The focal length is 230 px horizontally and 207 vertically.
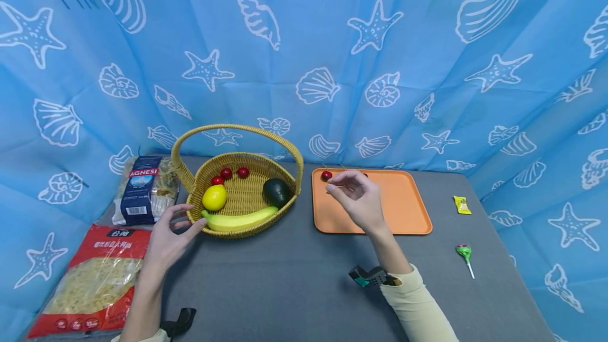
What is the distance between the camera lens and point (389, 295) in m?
0.395

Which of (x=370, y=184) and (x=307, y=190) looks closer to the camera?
(x=370, y=184)

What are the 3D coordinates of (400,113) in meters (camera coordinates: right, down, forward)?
(0.242, -0.152, 0.543)

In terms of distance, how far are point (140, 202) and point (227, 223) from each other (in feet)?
0.715

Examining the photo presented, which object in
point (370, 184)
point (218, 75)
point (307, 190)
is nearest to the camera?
point (370, 184)

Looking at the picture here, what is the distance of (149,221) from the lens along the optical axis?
541 millimetres

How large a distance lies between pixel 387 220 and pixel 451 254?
0.166 metres

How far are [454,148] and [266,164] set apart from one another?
525 millimetres

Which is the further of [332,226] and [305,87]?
[332,226]

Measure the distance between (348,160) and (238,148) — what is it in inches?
13.48

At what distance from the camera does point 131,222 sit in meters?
0.539

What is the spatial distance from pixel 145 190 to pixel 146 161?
0.106 m

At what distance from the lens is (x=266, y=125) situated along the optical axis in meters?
0.582

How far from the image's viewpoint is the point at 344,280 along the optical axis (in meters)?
0.492

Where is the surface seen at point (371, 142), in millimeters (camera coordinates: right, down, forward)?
(193, -83, 610)

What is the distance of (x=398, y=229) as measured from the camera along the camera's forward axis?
0.564 m

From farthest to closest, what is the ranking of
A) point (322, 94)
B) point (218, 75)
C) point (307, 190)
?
point (307, 190)
point (322, 94)
point (218, 75)

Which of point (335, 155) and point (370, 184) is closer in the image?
point (370, 184)

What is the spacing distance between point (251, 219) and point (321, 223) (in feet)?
0.575

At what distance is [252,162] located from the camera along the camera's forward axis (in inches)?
24.78

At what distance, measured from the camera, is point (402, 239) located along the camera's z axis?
556 mm

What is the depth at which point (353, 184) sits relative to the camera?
45.8 centimetres

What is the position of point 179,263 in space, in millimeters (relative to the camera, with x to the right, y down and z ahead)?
(-262, 228, 492)
